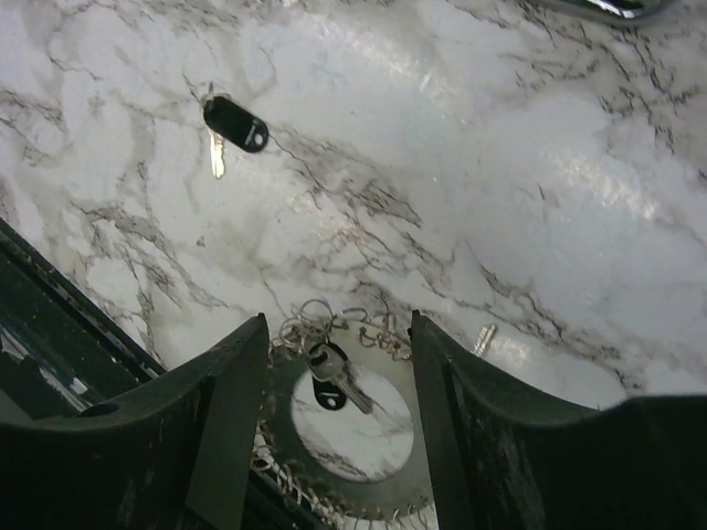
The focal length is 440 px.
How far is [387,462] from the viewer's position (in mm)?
279

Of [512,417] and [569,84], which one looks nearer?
[512,417]

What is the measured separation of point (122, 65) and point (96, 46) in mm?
26

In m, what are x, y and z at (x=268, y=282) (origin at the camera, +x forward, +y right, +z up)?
(0.286, -0.058, -0.010)

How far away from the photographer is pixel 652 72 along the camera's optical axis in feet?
0.64

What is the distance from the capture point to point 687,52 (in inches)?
7.46

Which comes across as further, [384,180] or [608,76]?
[384,180]

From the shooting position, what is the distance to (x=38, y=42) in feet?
1.05

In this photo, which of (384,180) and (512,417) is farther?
(384,180)

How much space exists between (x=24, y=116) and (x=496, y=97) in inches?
14.00

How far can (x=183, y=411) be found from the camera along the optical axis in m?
0.08

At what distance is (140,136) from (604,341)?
1.045ft

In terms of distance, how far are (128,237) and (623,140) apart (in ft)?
1.06

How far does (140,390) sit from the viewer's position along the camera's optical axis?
3.45 inches

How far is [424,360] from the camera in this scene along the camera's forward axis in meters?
0.12

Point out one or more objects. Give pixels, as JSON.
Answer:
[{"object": "keyring", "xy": [392, 485]}]

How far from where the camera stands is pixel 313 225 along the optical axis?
26.8 cm

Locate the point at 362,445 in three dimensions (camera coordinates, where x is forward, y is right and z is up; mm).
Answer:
(283, 4, -117)
